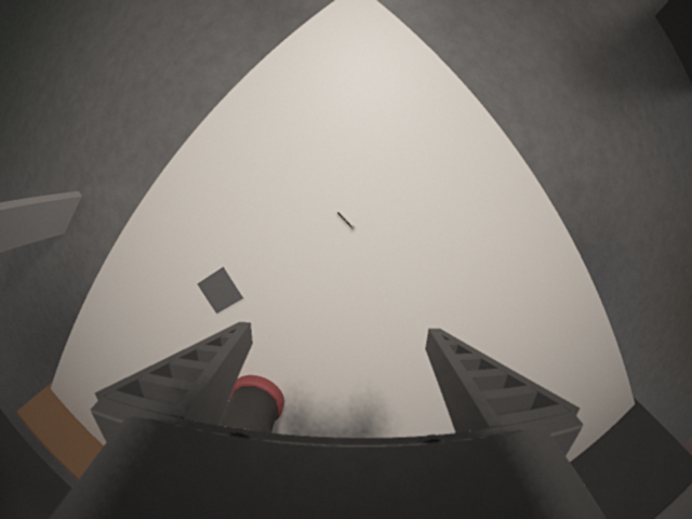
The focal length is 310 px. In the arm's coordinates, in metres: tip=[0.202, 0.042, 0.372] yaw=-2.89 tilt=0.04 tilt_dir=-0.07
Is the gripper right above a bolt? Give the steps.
Bolt: pixel (346, 221)
Going straight down, the gripper lands at: (350, 226)
Gap right in the picture: about -0.006 m
Gap up in the picture: about 0.007 m
Picture right, in the arm's axes = (cos(yaw), sin(yaw)) = (cos(-2.89), sin(-2.89)) = (-0.969, -0.249)
Picture up, in the arm's axes = (-sin(yaw), cos(yaw)) = (0.249, -0.969)
Move = gap right * picture right + gap up * picture up = -0.006 * (-0.969, -0.249) + 0.007 * (0.249, -0.969) = (0.008, -0.005) m
Target = tip + move = (0.202, 0.042) + (0.008, -0.005) = (0.210, 0.037) m
Distance to move = sqrt(0.008^2 + (-0.005)^2) = 0.009 m
Lined up (within 0.02 m)? 0.009 < 0.02, so yes
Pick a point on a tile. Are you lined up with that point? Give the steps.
Tile: pixel (220, 290)
Going straight down, the gripper lands at: (350, 226)
Gap right in the picture: about -0.178 m
Gap up in the picture: about -0.093 m
Picture right, in the arm's axes = (cos(yaw), sin(yaw)) = (cos(-2.89), sin(-2.89)) = (-0.969, -0.249)
Picture up, in the arm's axes = (-sin(yaw), cos(yaw)) = (0.249, -0.969)
Move = gap right * picture right + gap up * picture up = -0.178 * (-0.969, -0.249) + (-0.093) * (0.249, -0.969) = (0.149, 0.134) m
Target = tip + move = (0.202, 0.042) + (0.149, 0.134) = (0.351, 0.176) m
Distance to move = sqrt(0.149^2 + 0.134^2) = 0.200 m
Lined up (within 0.02 m)? 0.200 >= 0.02, so no
